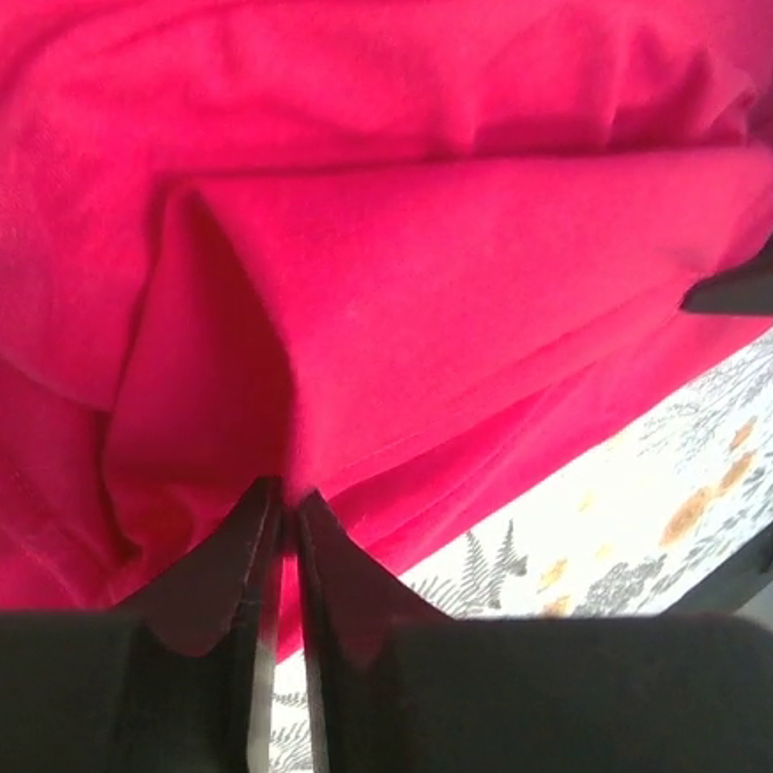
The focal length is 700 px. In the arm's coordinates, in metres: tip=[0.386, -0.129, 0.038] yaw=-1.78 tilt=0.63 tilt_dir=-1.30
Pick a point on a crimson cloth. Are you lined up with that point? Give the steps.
Crimson cloth: at (101, 252)
Going straight down, the gripper lands at: (283, 493)
Offset right in the image ≈ -0.027 m
Offset up in the image ≈ 0.057 m
Image right, in the arm's axes = (cos(yaw), sin(yaw)) = (cos(-1.78), sin(-1.78)) = (-0.208, -0.978)
Image up, in the arm's axes = (-sin(yaw), cos(yaw)) = (0.978, -0.208)
Move = offset right × image right + offset up × image up = -0.027 × (-0.208, -0.978) + 0.057 × (0.978, -0.208) = (0.061, 0.015) m
Goal = tip + move = (0.386, -0.129) + (0.061, 0.015) = (0.447, -0.114) m
Length of the move = √(0.061² + 0.015²) = 0.063 m
Lined up (within 0.02 m)? 0.063 ≥ 0.02, so no
